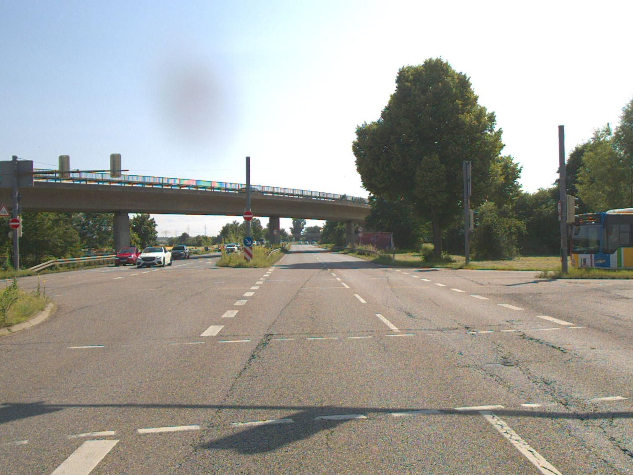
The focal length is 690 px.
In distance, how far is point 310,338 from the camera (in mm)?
11151

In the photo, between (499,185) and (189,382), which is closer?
(189,382)

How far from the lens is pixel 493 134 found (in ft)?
172

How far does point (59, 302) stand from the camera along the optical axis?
18386mm

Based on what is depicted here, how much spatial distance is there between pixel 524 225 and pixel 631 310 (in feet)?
168

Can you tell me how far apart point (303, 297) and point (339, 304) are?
8.69 ft

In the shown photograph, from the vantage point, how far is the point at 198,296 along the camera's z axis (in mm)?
19859

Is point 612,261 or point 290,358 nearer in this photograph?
point 290,358

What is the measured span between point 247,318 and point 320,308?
2.68m

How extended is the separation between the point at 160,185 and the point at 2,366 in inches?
2531

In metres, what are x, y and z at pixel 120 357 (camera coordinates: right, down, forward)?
(-2.61, 1.53, 9.25)

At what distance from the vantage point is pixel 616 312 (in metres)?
15.2

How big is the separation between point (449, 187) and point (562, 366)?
44.3 m

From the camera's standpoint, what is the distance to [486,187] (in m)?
49.7

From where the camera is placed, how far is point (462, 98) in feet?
171

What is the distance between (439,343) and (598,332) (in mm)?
3233

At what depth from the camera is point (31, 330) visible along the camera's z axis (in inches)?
481

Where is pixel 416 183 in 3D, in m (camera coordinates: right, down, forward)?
(7.45, -3.81, 51.32)

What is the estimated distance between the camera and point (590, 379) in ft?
25.7

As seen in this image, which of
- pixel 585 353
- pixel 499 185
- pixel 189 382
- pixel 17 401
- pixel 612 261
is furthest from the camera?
pixel 499 185

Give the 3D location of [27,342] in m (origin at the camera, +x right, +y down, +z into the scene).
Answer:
(-4.45, 1.54, 10.69)

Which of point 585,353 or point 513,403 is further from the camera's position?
point 585,353

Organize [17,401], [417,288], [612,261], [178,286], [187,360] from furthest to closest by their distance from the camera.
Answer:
[612,261]
[178,286]
[417,288]
[187,360]
[17,401]
